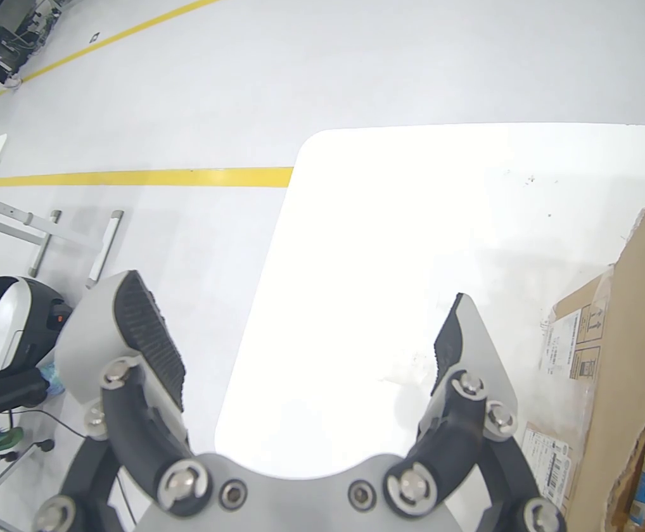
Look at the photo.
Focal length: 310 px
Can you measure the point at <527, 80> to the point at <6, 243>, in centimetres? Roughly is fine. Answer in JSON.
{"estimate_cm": 335}
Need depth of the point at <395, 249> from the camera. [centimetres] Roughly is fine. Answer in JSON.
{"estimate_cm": 46}
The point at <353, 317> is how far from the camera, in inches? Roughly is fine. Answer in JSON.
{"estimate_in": 17}
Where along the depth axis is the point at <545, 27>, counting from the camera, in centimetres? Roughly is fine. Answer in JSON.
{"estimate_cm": 120}
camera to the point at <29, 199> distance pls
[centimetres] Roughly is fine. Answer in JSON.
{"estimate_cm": 215}
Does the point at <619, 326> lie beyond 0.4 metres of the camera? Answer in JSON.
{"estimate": false}
